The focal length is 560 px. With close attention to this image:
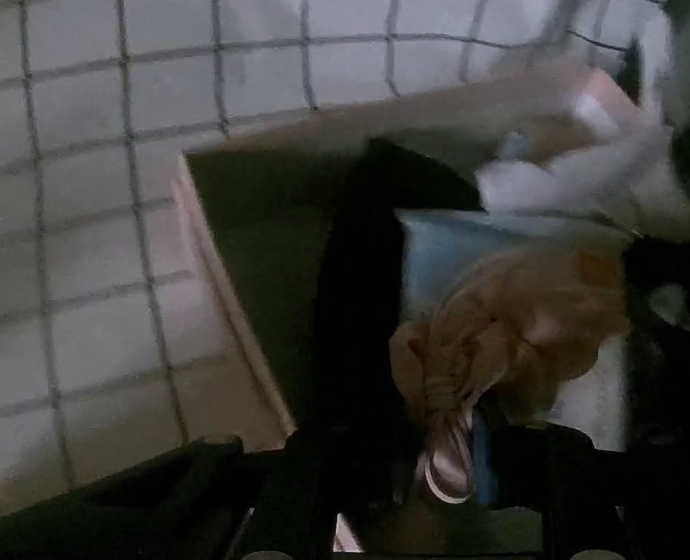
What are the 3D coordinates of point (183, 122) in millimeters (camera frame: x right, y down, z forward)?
(-79, -74, 255)

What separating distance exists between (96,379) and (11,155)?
0.111m

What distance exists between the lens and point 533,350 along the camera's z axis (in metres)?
0.143

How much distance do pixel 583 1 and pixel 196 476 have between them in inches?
12.70

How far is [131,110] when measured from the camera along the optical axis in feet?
0.796

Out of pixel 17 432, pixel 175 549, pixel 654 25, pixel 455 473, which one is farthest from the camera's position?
pixel 654 25

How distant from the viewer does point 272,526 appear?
0.071 m

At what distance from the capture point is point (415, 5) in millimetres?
273

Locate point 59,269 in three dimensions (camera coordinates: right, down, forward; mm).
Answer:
(-120, -4, 214)

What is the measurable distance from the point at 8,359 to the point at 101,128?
111 mm

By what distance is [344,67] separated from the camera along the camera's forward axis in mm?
285

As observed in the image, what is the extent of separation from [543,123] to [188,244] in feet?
0.541

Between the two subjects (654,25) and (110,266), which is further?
(654,25)

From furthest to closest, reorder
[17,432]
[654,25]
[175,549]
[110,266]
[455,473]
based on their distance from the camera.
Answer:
[654,25] > [110,266] > [17,432] > [455,473] > [175,549]

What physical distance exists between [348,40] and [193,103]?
88mm

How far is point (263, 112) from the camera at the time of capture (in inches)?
10.64

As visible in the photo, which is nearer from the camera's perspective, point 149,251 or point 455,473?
point 455,473

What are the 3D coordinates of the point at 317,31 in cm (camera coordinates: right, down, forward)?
(-1.8, -12.8, 27.3)

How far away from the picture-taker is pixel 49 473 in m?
0.173

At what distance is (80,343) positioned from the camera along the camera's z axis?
0.201 meters

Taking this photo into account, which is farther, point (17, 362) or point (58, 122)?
point (58, 122)

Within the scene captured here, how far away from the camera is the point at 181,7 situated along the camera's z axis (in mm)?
238

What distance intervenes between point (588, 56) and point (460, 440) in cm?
29.7
